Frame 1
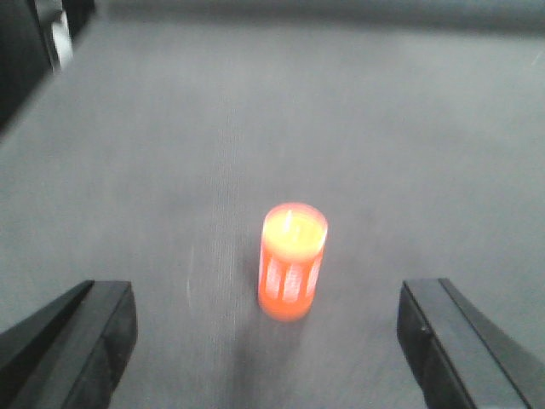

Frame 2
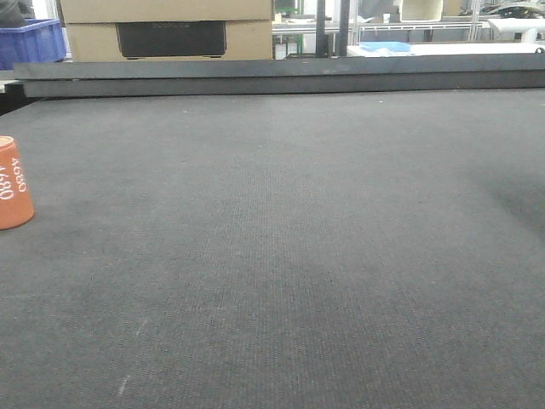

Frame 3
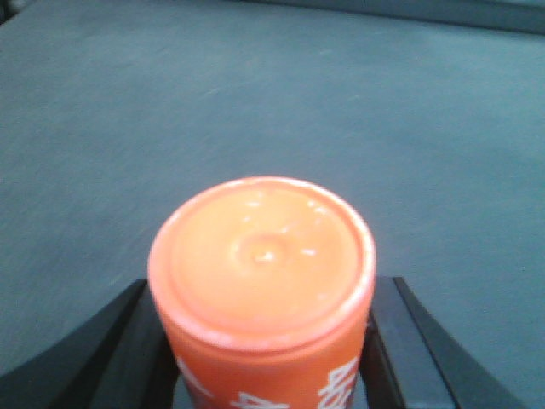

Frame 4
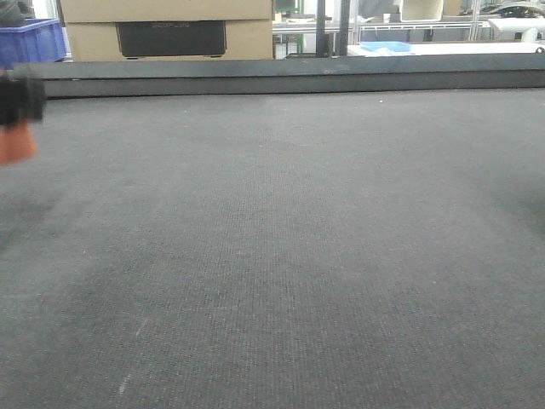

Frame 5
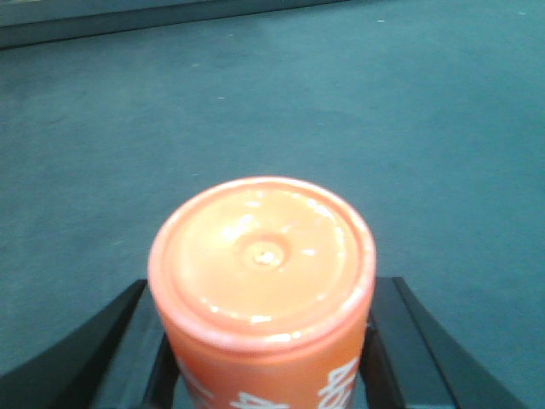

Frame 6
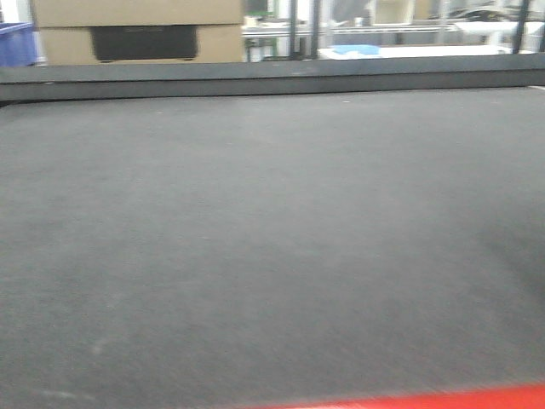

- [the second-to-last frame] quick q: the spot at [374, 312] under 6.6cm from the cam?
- No.
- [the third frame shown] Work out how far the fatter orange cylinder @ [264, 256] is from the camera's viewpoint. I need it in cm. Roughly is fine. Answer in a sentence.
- That's 9cm.
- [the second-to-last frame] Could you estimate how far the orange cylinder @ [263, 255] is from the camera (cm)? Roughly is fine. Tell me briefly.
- Depth: 9cm.
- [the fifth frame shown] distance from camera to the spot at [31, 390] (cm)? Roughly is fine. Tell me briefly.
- About 7cm.
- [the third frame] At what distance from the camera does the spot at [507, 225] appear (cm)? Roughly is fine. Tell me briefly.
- Approximately 35cm.
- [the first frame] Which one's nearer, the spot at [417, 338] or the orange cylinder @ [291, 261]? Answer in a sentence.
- The spot at [417, 338] is in front.
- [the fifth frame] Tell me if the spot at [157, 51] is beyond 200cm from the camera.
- No.
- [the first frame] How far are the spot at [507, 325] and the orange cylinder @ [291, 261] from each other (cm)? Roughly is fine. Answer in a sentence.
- My estimate is 19cm.
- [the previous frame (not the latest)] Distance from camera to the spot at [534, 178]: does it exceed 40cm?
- Yes.
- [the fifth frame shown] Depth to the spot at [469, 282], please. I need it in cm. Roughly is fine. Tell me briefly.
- Depth: 44cm.
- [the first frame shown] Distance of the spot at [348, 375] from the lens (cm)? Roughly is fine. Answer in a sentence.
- Its depth is about 29cm.
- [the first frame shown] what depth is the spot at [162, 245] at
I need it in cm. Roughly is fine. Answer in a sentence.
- That's 37cm.
